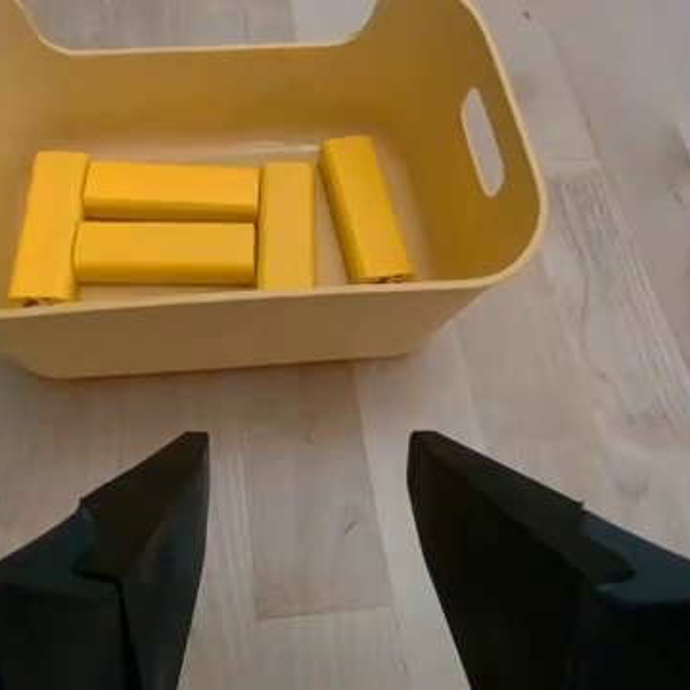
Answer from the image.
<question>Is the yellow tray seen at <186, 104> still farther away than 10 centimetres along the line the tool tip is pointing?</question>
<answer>Yes.</answer>
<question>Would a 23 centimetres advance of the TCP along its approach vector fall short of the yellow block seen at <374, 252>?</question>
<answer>No.</answer>
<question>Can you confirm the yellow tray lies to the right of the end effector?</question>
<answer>No.</answer>
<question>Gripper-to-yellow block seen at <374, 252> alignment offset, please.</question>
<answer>Approximately 3.8 centimetres right and 0.3 centimetres up.</answer>
